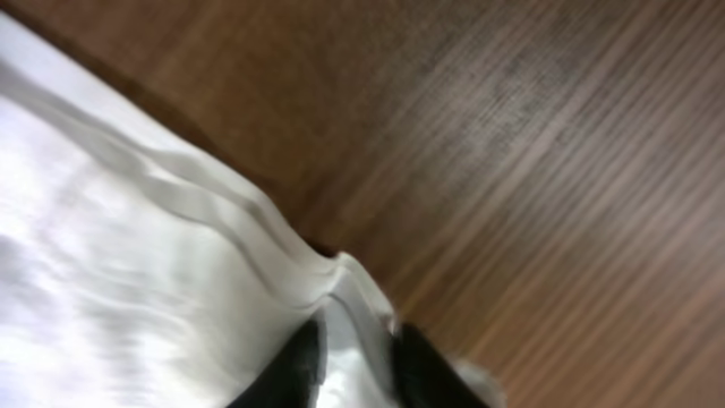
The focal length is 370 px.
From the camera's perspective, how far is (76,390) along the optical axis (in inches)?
3.61

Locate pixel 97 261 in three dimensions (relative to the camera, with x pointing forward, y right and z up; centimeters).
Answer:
(8.0, -5.7, -1.3)

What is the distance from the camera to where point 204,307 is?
8.8 cm

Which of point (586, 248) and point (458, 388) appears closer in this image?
point (458, 388)

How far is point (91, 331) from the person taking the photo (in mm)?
86

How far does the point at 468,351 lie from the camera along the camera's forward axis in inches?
4.72

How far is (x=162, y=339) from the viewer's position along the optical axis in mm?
90

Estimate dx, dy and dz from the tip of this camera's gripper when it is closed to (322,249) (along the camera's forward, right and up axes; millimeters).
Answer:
(1, -9, 23)

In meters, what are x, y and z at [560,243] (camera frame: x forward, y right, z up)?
(0.117, 0.064, -0.013)

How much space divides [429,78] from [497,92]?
0.065 ft

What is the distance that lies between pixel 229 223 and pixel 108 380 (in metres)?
0.053

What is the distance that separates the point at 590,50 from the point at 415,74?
52 mm

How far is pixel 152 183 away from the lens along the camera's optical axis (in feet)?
0.254

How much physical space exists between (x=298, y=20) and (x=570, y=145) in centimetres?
8.3

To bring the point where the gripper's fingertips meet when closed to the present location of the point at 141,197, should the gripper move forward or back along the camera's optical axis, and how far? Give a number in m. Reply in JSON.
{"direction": "back", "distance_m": 0.017}

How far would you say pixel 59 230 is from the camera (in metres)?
0.077

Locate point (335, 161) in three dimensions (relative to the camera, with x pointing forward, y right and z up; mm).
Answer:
(90, -6, 10)

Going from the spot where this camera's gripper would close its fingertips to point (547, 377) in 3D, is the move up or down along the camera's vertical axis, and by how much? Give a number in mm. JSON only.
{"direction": "down", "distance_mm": 30}

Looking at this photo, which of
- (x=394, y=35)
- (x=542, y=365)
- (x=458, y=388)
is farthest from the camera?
(x=542, y=365)

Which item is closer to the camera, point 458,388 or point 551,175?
point 458,388

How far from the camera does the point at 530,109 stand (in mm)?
100

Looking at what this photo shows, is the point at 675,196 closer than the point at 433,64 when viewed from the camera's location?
No

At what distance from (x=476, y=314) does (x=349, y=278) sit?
0.047 m

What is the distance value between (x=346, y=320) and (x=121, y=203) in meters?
0.060

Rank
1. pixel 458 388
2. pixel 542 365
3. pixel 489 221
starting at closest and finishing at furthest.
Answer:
pixel 458 388 → pixel 489 221 → pixel 542 365

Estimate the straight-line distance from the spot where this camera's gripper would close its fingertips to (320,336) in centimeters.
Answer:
1.1

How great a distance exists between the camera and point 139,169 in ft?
0.250
